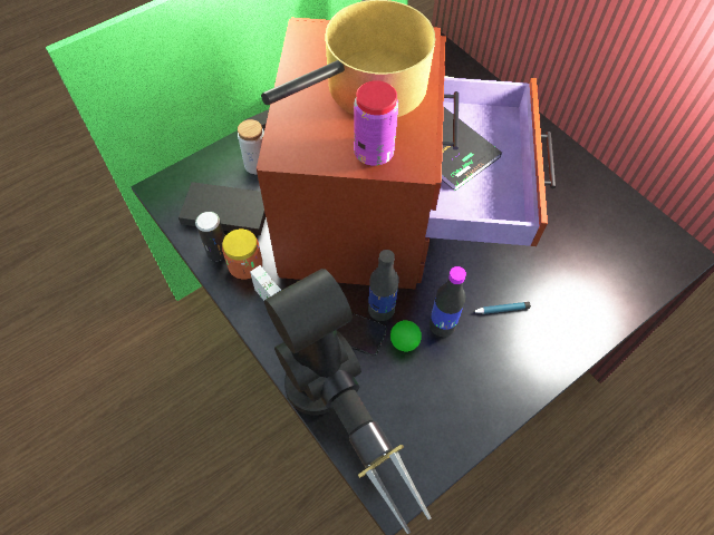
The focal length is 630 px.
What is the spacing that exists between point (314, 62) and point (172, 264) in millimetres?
1157

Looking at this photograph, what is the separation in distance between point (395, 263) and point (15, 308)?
1.703 metres

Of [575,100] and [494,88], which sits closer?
[494,88]

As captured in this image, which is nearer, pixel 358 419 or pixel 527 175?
pixel 358 419

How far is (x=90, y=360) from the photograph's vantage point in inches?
88.58

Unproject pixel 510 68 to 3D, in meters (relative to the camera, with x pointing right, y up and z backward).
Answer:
(0.426, 0.553, -1.736)

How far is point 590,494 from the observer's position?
203.6cm

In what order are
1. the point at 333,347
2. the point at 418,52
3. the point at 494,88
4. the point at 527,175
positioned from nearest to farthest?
the point at 333,347 < the point at 418,52 < the point at 527,175 < the point at 494,88

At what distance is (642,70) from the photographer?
1.396 metres

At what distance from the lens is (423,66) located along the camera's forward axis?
1.115 metres

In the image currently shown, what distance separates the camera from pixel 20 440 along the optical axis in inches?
82.76

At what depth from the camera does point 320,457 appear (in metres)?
2.085

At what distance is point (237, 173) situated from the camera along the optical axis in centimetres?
161.3

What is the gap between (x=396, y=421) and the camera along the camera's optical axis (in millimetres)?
1289

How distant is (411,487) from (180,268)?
141.6cm

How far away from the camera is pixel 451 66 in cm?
182.2

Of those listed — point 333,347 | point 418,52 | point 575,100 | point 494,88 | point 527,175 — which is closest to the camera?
point 333,347

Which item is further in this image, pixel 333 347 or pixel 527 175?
pixel 527 175

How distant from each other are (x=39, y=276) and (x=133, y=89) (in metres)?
1.188

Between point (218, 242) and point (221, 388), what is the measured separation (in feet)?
3.083

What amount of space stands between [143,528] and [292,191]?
1.373 metres

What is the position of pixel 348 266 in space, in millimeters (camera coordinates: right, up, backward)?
(-19, 1, -1384)

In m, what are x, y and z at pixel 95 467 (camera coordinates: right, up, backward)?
(-0.862, -0.660, -2.061)
